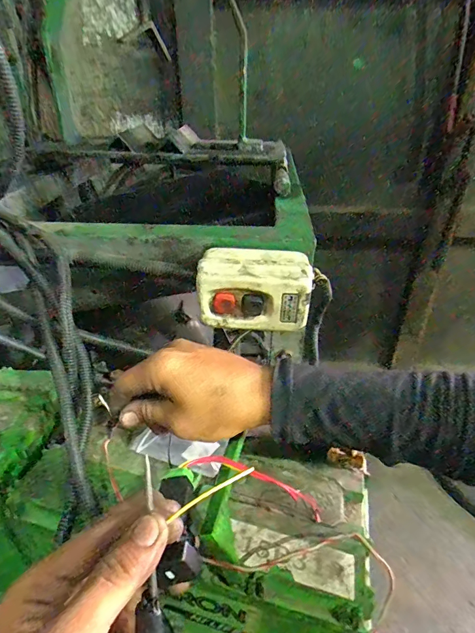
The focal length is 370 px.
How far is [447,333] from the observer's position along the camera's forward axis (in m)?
1.258

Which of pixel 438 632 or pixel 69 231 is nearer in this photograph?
pixel 69 231

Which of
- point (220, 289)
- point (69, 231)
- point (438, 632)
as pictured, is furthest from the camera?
point (438, 632)

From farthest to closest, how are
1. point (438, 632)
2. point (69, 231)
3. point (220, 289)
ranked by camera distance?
point (438, 632) > point (69, 231) > point (220, 289)

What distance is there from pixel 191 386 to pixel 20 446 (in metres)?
0.220

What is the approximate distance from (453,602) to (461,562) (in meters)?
0.091

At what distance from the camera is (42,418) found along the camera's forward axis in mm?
393

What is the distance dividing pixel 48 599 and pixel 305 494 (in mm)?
199

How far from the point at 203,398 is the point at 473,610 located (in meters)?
0.872

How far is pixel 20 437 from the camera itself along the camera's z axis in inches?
14.67

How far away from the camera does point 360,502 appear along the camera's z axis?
12.55 inches

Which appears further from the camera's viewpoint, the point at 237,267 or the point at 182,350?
the point at 237,267

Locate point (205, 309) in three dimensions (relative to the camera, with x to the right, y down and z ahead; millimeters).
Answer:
(-29, -6, 333)

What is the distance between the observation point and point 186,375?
0.267 m

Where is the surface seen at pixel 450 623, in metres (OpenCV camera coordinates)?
(0.416, 0.600, 0.722)

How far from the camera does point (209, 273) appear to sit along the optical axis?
316 mm

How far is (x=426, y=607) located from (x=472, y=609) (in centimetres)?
9.4

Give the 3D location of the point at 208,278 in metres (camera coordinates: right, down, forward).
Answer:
(-0.025, -0.032, 0.315)

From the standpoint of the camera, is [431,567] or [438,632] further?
[431,567]

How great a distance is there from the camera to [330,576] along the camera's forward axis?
25.9cm

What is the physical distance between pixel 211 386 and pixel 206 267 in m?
0.111

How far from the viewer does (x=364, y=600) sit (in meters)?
0.246

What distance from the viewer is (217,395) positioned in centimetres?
26.5
